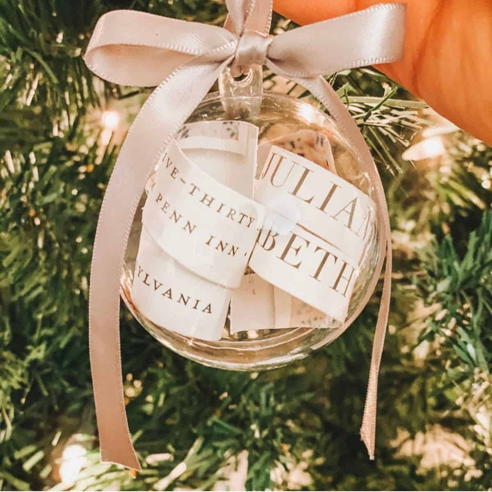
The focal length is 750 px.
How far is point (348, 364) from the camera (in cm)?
26.7
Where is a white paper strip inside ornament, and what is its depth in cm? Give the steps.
Location: (201, 220)
Opposite edges: (159, 168), (243, 271)
Size in pixels = √((243 − 159)² + (271 − 168)²) = 133 px
Physical size ≈ 3.3 cm
Distance from the camera = focal length × physical size ÷ size in pixels = 750 × 3.3 ÷ 133 = 18.6 cm
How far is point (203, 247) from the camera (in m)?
0.184
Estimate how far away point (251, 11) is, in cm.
18.1
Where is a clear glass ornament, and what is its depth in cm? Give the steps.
Location: (280, 133)
Opposite edges: (238, 369), (288, 96)
Size in pixels = √((288 − 238)² + (369 − 96)²) = 278 px
Physical size ≈ 8.0 cm
Distance from the camera = focal length × physical size ÷ size in pixels = 750 × 8.0 ÷ 278 = 21.6 cm
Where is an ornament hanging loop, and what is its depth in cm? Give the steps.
Location: (242, 93)
Opposite edges: (236, 118), (250, 66)
Size in pixels = √((250 − 236)² + (118 − 66)²) = 54 px
Physical size ≈ 1.5 cm
Distance from the camera = focal length × physical size ÷ size in pixels = 750 × 1.5 ÷ 54 = 20.8 cm
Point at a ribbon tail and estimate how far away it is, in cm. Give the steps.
Location: (115, 243)
Opposite edges: (103, 458), (177, 69)
Size in pixels = √((177 − 103)² + (458 − 69)²) = 396 px
Physical size ≈ 9.8 cm
Distance from the camera = focal length × physical size ÷ size in pixels = 750 × 9.8 ÷ 396 = 18.6 cm
